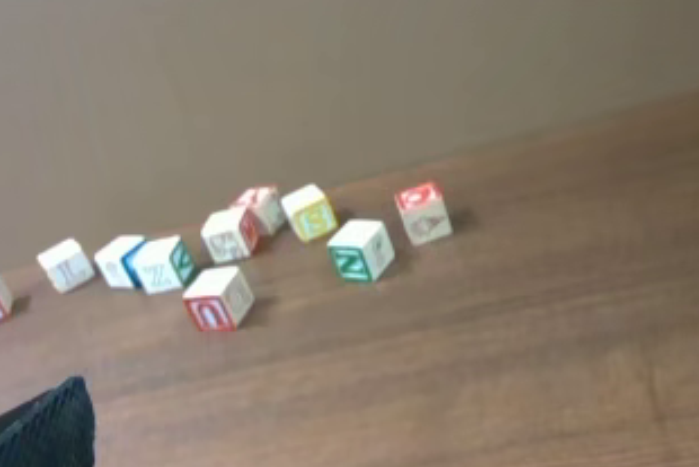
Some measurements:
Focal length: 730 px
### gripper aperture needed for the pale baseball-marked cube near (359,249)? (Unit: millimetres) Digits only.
42

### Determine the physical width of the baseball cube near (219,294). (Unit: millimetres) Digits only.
40

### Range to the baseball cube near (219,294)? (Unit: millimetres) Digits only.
468

